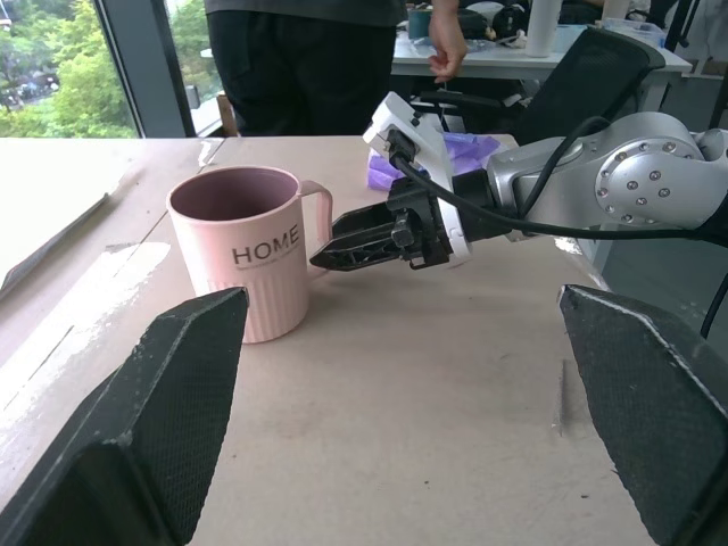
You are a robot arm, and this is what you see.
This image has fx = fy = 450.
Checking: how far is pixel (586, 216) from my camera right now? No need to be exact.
27 centimeters

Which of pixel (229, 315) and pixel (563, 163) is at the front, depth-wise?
pixel (229, 315)

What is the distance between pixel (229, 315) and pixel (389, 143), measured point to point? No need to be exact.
20 centimeters

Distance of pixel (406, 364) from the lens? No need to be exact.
28 centimeters

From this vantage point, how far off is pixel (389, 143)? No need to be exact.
26 centimeters

